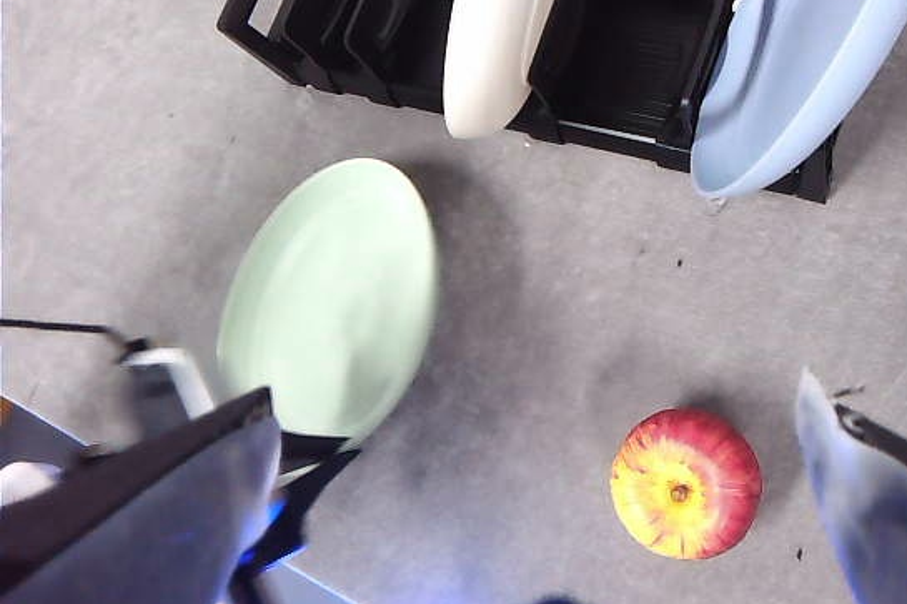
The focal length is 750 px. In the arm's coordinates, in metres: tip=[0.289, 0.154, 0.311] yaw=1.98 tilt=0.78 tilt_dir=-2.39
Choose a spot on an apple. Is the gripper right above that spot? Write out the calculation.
Apple: pixel (686, 478)
Where the gripper would land: (699, 490)
Gap right in the picture ≈ -0.007 m
Gap up in the picture ≈ 0.005 m
Picture right, in the arm's axes = (cos(yaw), sin(yaw)) = (cos(1.98), sin(1.98)) = (-0.398, 0.917)
Picture up, in the arm's axes = (-sin(yaw), cos(yaw)) = (-0.917, -0.398)
Move = gap right · picture right + gap up · picture up = -0.007 · (-0.398, 0.917) + 0.005 · (-0.917, -0.398) = (-0.002, -0.008) m
Goal = tip + move = (0.289, 0.154) + (-0.002, -0.008) = (0.287, 0.146) m
Length of the move = √((-0.002)² + (-0.008)²) = 0.008 m
Lined up (within 0.02 m)? 0.008 < 0.02, so yes
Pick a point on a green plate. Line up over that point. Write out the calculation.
Green plate: pixel (330, 306)
Where the gripper would land: (699, 490)
Gap right in the picture ≈ -0.245 m
Gap up in the picture ≈ 0.124 m
Picture right, in the arm's axes = (cos(yaw), sin(yaw)) = (cos(1.98), sin(1.98)) = (-0.398, 0.917)
Picture up, in the arm's axes = (-sin(yaw), cos(yaw)) = (-0.917, -0.398)
Move = gap right · picture right + gap up · picture up = -0.245 · (-0.398, 0.917) + 0.124 · (-0.917, -0.398) = (-0.016, -0.274) m
Goal = tip + move = (0.289, 0.154) + (-0.016, -0.274) = (0.273, -0.120) m
Length of the move = √((-0.016)² + (-0.274)²) = 0.274 m
Lined up already (within 0.02 m)? 0.274 ≥ 0.02, so no
